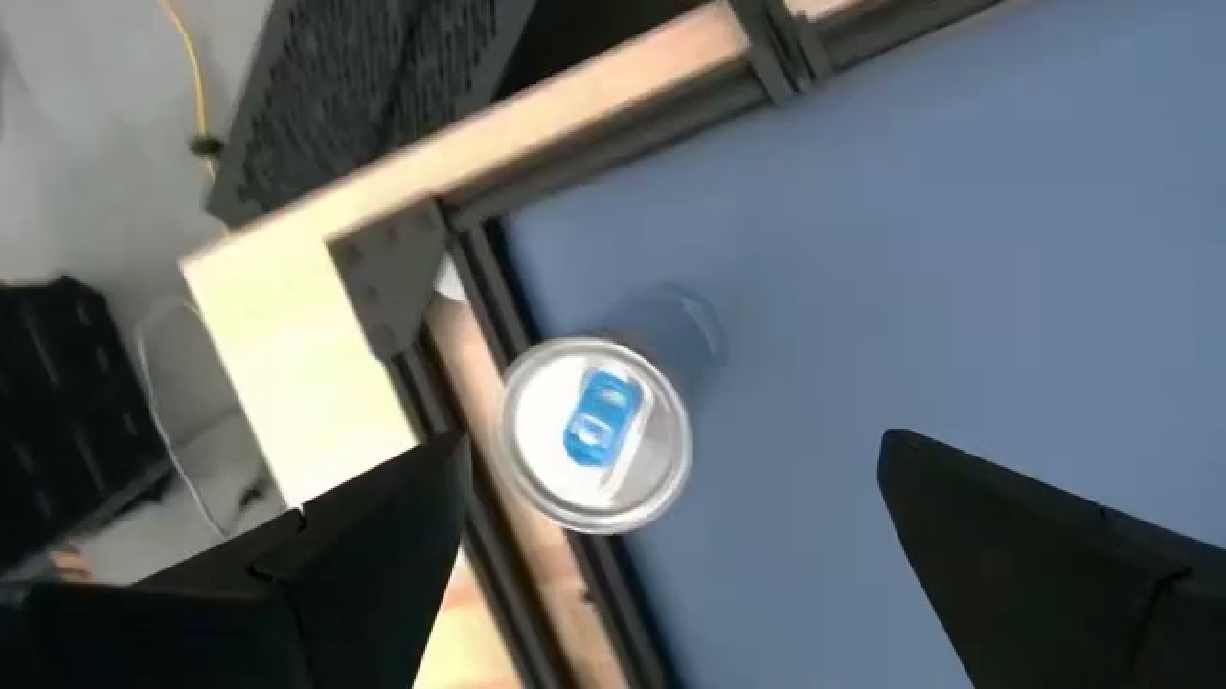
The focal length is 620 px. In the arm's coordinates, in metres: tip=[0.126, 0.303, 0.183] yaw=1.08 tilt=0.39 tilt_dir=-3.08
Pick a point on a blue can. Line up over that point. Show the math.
Blue can: pixel (596, 429)
Going straight down, the gripper lands at: (725, 383)
Error right in the picture ≈ -0.028 m
Error up in the picture ≈ -0.003 m
Picture right, in the arm's axes = (cos(yaw), sin(yaw)) = (cos(1.08), sin(1.08)) = (0.471, 0.882)
Picture up, in the arm's axes = (-sin(yaw), cos(yaw)) = (-0.882, 0.471)
Move = error right × picture right + error up × picture up = -0.028 × (0.471, 0.882) + (-0.003) × (-0.882, 0.471) = (-0.011, -0.026) m
New position = tip + move = (0.126, 0.303) + (-0.011, -0.026) = (0.115, 0.277) m
Distance to move = √((-0.011)² + (-0.026)²) = 0.028 m
Lined up before moving (within 0.02 m)? 0.028 ≥ 0.02, so no
